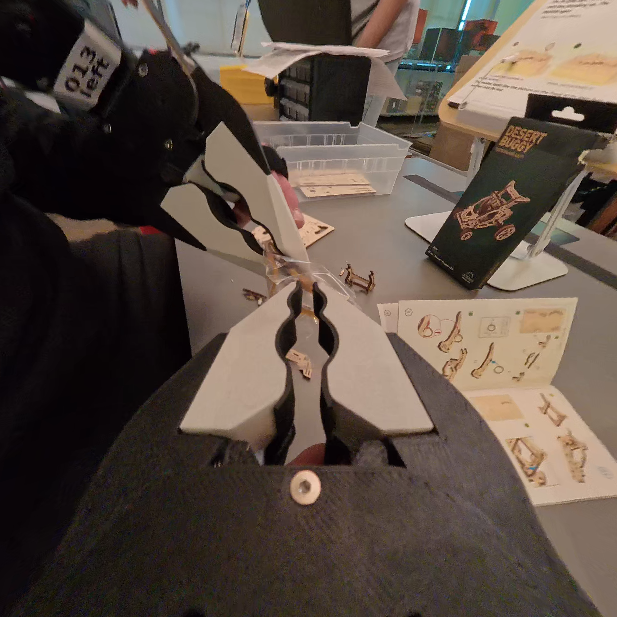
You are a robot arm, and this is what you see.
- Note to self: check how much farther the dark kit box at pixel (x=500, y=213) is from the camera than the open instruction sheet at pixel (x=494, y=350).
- approx. 7.6 centimetres
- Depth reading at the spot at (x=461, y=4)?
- approx. 409.9 centimetres
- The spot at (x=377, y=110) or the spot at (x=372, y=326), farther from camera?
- the spot at (x=377, y=110)
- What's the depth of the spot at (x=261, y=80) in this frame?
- approx. 127.8 centimetres
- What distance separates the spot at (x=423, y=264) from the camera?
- approx. 39.2 centimetres
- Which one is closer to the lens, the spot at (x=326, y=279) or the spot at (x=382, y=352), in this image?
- the spot at (x=382, y=352)
